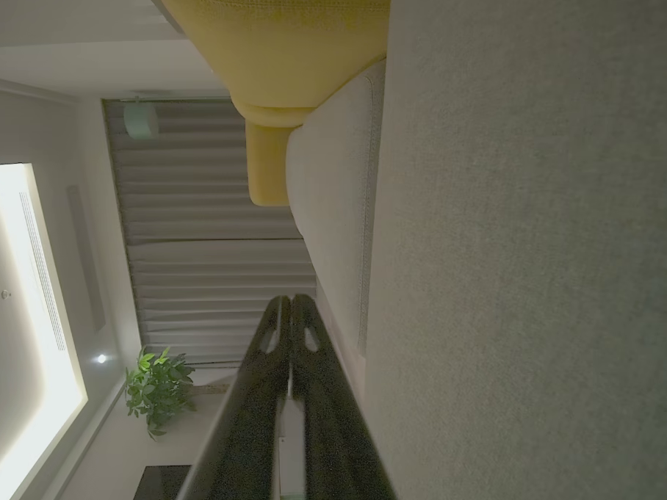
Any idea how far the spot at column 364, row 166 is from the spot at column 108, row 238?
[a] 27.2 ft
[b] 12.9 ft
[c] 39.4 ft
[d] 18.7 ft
b

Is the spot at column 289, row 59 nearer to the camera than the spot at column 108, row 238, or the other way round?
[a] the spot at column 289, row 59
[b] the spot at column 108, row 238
a

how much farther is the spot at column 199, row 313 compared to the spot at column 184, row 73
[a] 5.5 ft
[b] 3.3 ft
a

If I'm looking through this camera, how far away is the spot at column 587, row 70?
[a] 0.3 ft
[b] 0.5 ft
b

